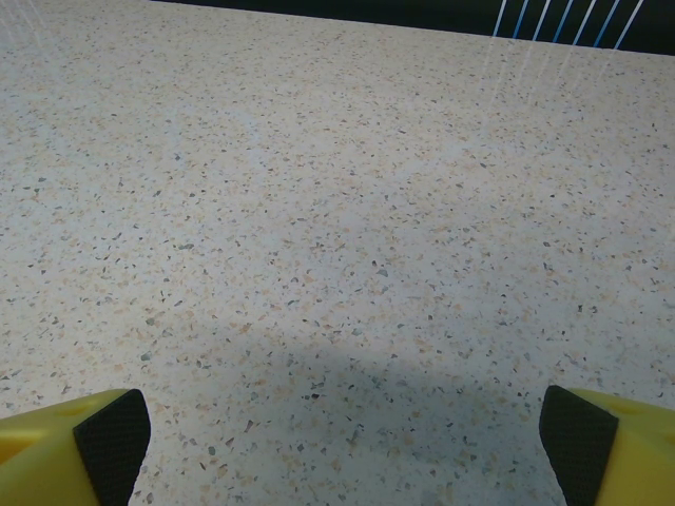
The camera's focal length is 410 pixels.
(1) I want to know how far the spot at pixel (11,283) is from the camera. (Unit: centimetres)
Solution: 19.7 centimetres
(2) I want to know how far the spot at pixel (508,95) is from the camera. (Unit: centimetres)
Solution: 30.9 centimetres
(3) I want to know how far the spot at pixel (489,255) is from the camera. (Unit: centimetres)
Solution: 21.3 centimetres
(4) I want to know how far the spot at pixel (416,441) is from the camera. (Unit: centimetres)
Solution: 15.7 centimetres
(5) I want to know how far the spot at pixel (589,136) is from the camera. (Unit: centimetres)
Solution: 27.9 centimetres
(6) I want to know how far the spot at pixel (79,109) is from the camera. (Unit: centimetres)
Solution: 28.6 centimetres
